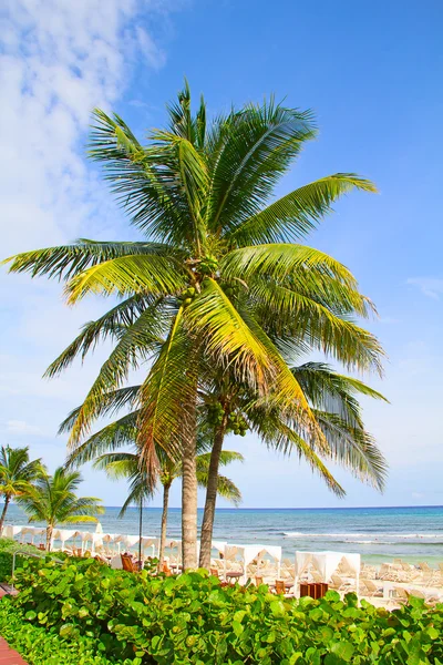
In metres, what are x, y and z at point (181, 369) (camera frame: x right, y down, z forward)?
(-0.50, 0.46, 7.51)

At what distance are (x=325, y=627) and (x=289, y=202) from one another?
235 inches

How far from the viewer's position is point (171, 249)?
840 cm

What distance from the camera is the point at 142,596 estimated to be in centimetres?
469

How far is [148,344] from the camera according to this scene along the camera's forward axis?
28.6 ft

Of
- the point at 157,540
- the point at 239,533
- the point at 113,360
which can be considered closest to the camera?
the point at 113,360

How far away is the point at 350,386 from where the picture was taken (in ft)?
32.3

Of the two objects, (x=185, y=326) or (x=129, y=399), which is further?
(x=129, y=399)

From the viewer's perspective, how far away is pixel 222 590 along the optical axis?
14.9 ft

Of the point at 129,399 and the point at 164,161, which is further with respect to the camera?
the point at 129,399

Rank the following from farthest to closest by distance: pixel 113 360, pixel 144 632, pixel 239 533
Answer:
pixel 239 533 > pixel 113 360 > pixel 144 632

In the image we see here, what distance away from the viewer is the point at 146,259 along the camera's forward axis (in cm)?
752

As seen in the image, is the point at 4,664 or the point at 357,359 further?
the point at 357,359

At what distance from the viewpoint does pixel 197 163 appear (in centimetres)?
760

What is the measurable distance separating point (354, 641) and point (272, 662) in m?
0.54

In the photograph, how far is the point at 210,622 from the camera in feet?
13.6

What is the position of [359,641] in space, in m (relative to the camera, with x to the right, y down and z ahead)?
(0.78, 1.74, 3.45)

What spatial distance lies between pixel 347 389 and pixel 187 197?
4143 millimetres

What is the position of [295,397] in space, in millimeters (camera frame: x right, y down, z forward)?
(852, 750, 7062)

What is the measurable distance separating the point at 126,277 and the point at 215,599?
3932 millimetres

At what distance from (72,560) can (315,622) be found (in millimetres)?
4074

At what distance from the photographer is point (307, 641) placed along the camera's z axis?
3.54 meters

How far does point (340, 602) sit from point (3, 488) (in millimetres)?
19279
